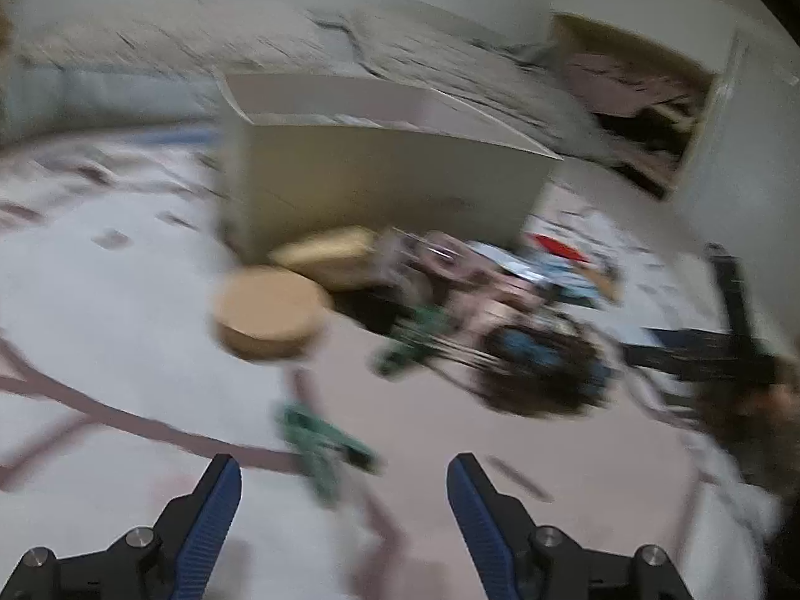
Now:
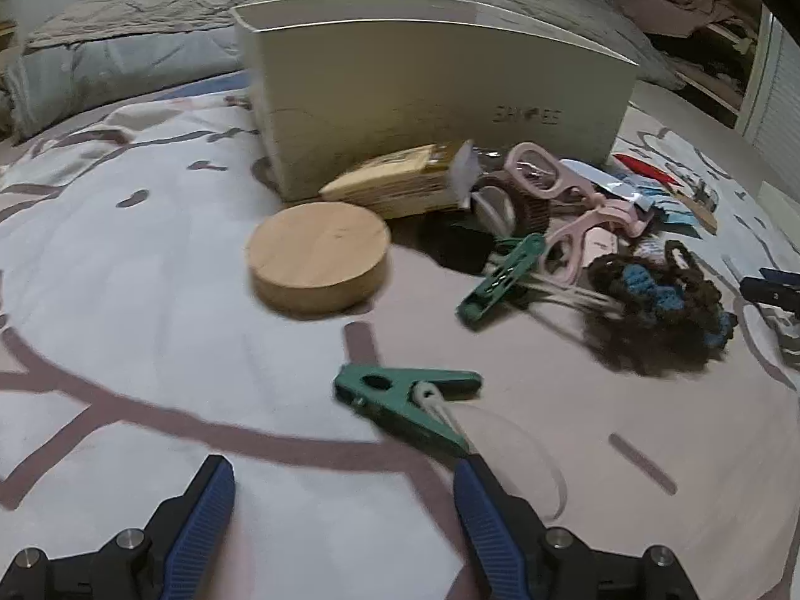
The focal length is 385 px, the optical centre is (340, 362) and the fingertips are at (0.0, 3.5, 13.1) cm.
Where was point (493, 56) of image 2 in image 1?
[427, 155]
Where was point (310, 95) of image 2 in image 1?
[278, 181]
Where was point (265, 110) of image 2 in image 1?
[236, 182]
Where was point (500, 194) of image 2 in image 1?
[416, 273]
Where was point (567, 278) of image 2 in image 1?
[463, 341]
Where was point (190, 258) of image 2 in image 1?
[164, 302]
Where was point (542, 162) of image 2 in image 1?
[453, 248]
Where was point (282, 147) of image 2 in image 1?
[252, 221]
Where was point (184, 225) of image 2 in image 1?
[156, 270]
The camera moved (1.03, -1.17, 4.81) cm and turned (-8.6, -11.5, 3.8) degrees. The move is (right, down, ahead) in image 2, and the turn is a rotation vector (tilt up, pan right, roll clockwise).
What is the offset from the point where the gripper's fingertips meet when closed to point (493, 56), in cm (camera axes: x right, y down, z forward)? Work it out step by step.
Match in image 1: (427, 155)
Lens distortion: too large to triangulate
Depth by eye ≈ 16.4 cm
Right of the camera ≈ 9.3 cm
Down from the camera ≈ -18.6 cm
From the fingertips = (right, down, depth) − fingertips = (9.3, -18.6, 16.4) − (0.0, 3.5, 13.1) = (9.3, -22.1, 3.3) cm
Between the fingers? no
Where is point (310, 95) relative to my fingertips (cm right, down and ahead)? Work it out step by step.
Match in image 1: (278, 181)
Lens distortion: too large to triangulate
Depth by eye ≈ 17.1 cm
Right of the camera ≈ -1.6 cm
Down from the camera ≈ -14.5 cm
From the fingertips = (right, down, depth) − fingertips = (-1.6, -14.5, 17.1) − (0.0, 3.5, 13.1) = (-1.6, -18.0, 4.0) cm
Between the fingers? no
